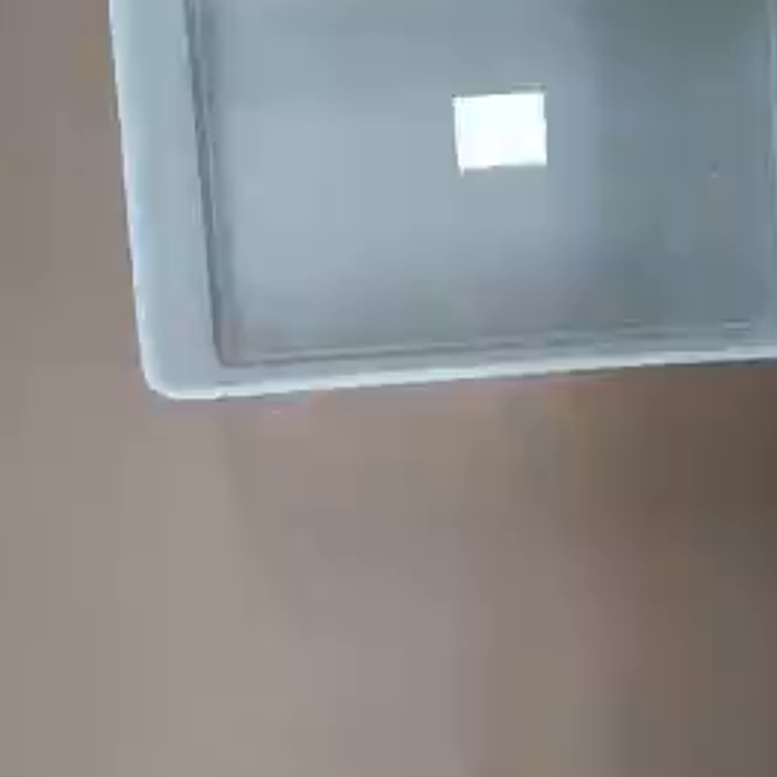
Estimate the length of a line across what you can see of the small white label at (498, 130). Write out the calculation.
Physical size ≈ 4.6 cm
Endpoints: (455, 134), (546, 127)
Size in the image = sqrt((546 - 455)^2 + (134 - 127)^2) = 91 px
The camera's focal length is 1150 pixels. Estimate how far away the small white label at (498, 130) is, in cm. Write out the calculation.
Depth = focal length * physical size / size in the image = 1150 * 4.6 / 91 = 58.1 cm
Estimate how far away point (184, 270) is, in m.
0.551
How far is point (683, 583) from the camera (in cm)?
60.1
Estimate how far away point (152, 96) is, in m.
0.518
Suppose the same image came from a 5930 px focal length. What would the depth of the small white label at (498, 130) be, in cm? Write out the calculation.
Depth = focal length * physical size / size in the image = 5930 * 4.6 / 91 = 299.8 cm
